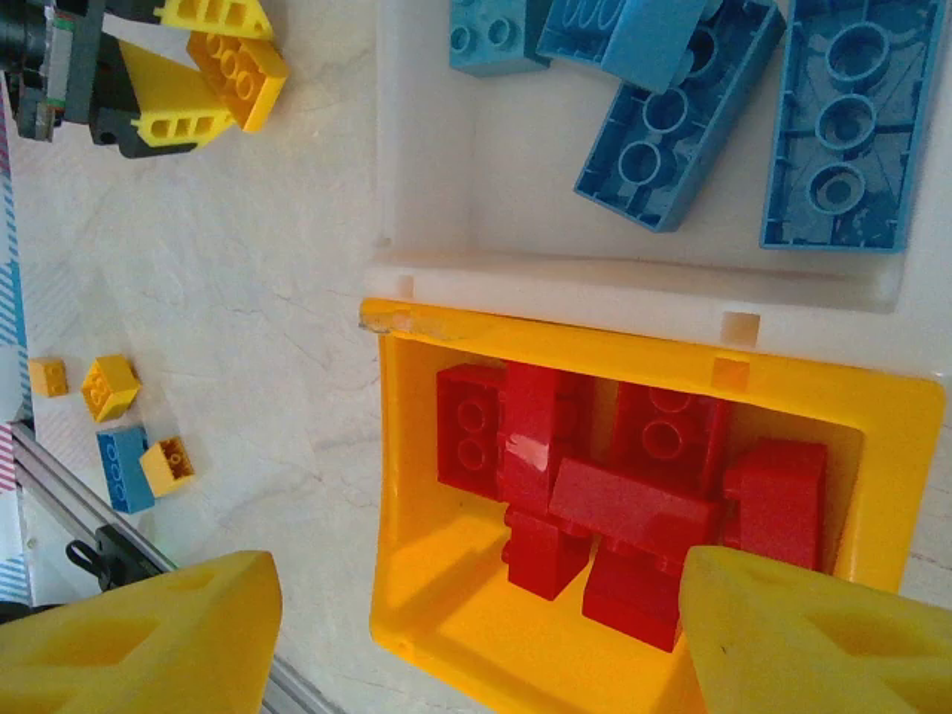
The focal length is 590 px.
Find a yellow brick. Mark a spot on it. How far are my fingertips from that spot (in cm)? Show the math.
Where the fingertips would meet: pixel (478, 579), depth ≈ 9.3 cm
Yellow brick: pixel (48, 371), depth ≈ 51.6 cm
Forward = object depth − fingertip depth = 51.6 − 9.3 = 42.3 cm
Right of the fingertips ≈ -37.7 cm
Down from the fingertips ≈ -2.4 cm
Total distance = √(forward² + right² + down²) = √(42.3² + (-37.7)² + (-2.4)²) = 56.7 cm
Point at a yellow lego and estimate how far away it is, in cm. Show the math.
Location: (110, 386)
Edges: (96, 360), (123, 413)
Apparent size = √((123 − 96)² + (413 − 360)²) = 59 px
True size ≈ 4.6 cm
Distance = focal length × true size ÷ apparent size = 590 × 4.6 ÷ 59 = 46.0 cm
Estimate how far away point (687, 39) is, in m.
0.145
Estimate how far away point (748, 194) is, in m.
0.179
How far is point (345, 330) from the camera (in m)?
0.298
